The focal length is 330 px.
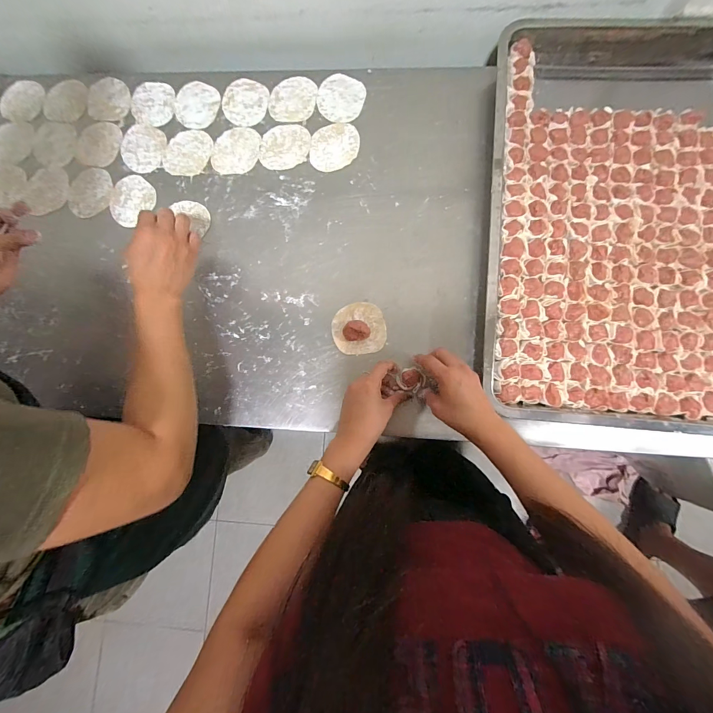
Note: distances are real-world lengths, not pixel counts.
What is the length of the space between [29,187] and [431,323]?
72.0 cm

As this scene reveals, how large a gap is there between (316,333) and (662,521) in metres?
1.350

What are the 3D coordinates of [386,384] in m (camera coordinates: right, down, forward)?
(0.044, 0.041, 0.480)

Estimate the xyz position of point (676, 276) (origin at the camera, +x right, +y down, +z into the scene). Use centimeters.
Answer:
(44.1, -11.0, 45.6)

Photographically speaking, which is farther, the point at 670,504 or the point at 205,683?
the point at 670,504

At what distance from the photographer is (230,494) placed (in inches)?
49.45

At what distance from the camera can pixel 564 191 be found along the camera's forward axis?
477 mm

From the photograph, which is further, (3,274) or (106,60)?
(106,60)

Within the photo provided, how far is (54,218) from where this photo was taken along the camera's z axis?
55.8 cm

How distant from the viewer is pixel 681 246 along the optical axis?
46.1cm

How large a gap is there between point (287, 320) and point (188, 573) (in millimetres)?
1224

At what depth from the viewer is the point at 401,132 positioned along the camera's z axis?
0.537 m

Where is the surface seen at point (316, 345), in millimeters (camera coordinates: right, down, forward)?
(-62, -17, 512)

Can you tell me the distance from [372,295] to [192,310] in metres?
0.290

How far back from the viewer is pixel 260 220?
1.787 feet

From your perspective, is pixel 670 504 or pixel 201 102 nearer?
pixel 201 102

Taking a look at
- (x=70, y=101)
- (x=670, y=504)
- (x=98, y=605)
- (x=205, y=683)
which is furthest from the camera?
(x=670, y=504)

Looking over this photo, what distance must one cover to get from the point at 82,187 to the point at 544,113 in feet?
2.485

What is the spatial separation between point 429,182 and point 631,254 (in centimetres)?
30.8

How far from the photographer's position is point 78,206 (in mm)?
563

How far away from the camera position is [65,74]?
0.614 metres

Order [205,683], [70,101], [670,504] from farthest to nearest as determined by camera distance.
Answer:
[670,504]
[70,101]
[205,683]

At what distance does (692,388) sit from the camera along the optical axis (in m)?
0.434
